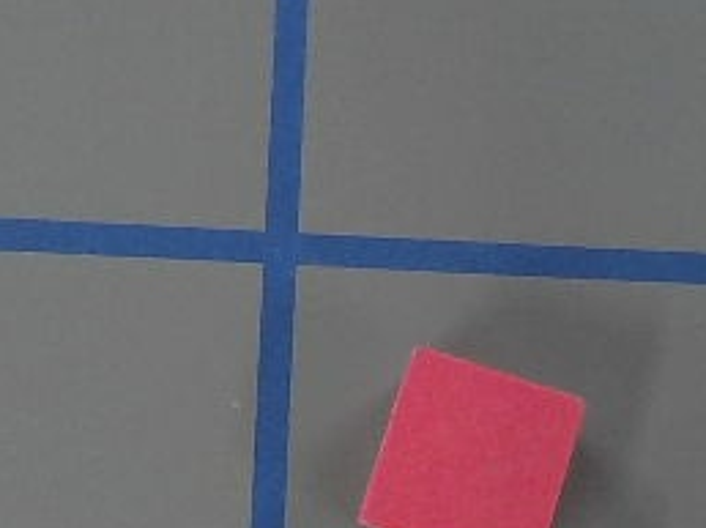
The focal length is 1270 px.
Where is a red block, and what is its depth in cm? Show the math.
Location: (482, 441)
Endpoints: (387, 435), (559, 489)
Apparent span = sqrt((559 - 387)**2 + (489 - 435)**2) = 180 px
True span ~ 4.8 cm
Depth = focal length * true span / apparent span = 1270 * 4.8 / 180 = 33.9 cm
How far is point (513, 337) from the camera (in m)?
0.39
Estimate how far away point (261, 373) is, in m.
0.39
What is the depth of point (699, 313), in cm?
39.9
